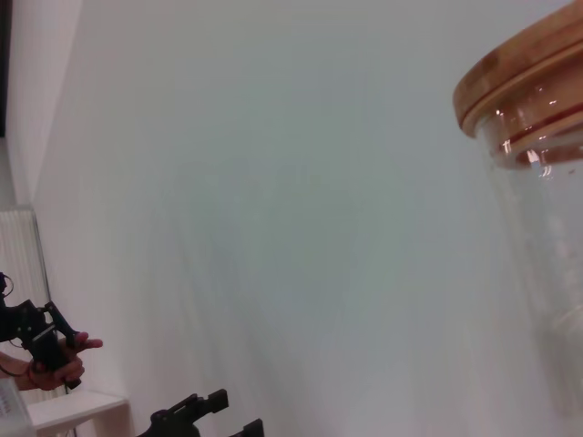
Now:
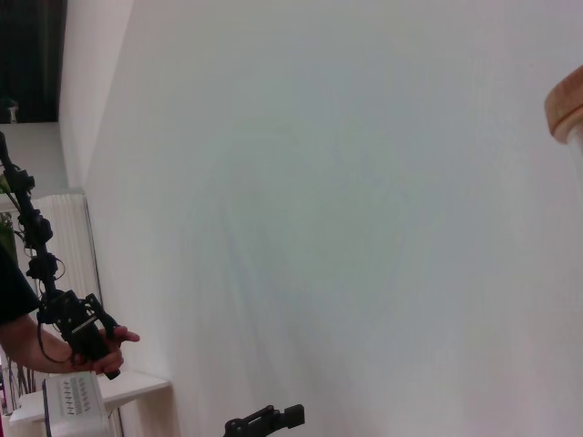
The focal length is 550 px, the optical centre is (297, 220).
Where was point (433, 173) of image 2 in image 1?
[375, 176]
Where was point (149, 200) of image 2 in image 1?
[100, 214]
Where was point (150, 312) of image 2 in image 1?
[104, 329]
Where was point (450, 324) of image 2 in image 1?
[396, 322]
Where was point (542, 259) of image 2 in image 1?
[477, 254]
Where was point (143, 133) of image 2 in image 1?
[92, 146]
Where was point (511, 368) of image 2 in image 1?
[454, 361]
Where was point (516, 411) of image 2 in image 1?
[460, 403]
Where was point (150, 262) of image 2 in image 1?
[103, 277]
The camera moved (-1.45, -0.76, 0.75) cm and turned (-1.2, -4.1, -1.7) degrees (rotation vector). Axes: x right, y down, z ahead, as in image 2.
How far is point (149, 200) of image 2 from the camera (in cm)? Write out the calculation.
Match in image 1: (100, 214)
Lens distortion: small
Without the rotation = (100, 214) rotated by (1.2, 4.1, 1.7) degrees = (144, 198)
Disparity in x = 144 - 149 = -5 px, too small to triangulate
Depth by eye ≈ 153.9 cm
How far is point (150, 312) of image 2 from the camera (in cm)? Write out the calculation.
Match in image 1: (104, 329)
Lens distortion: small
Without the rotation = (104, 329) rotated by (1.2, 4.1, 1.7) degrees = (145, 310)
Disparity in x = 145 - 150 = -5 px, too small to triangulate
Depth by eye ≈ 164.2 cm
